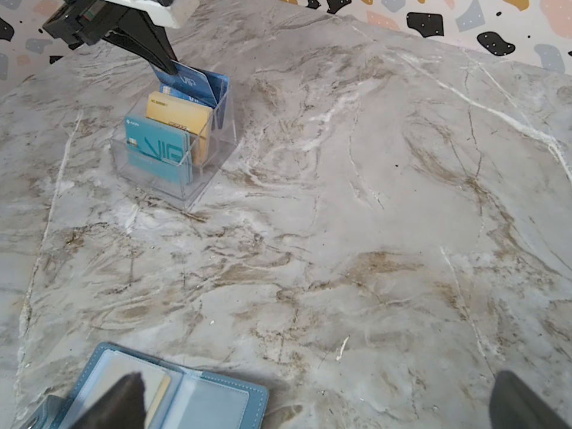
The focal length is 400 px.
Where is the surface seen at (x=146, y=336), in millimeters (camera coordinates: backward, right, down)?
(-353, -113, 92)

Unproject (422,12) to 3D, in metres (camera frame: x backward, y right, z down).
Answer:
(-0.513, 0.191, -0.263)

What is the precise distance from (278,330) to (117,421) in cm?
24.8

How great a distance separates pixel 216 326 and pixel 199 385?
0.046 meters

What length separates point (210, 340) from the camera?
0.340 metres

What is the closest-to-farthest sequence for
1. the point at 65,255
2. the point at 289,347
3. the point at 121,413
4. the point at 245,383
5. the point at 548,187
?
the point at 121,413 < the point at 245,383 < the point at 289,347 < the point at 548,187 < the point at 65,255

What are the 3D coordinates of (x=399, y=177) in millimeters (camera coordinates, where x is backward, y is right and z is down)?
(-391, 116, -36)

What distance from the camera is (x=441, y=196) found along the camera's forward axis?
1.209 feet

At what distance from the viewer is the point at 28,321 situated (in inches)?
15.14

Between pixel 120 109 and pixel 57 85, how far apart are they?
0.144 metres

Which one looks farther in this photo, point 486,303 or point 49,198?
point 49,198

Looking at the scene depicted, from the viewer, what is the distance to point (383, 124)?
0.435m

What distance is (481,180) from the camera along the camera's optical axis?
1.212 feet

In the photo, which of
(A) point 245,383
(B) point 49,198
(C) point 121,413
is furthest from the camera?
(B) point 49,198

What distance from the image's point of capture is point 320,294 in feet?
1.119

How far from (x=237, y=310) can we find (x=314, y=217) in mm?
105

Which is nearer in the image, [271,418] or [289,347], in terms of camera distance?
[271,418]

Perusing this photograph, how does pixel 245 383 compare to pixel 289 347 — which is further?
pixel 289 347

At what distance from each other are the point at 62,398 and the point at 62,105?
0.389 m

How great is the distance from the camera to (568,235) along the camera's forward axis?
0.323 metres

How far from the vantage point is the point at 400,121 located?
43.4 cm

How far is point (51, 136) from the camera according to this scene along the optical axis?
0.538 metres

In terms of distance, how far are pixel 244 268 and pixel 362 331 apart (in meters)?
0.118
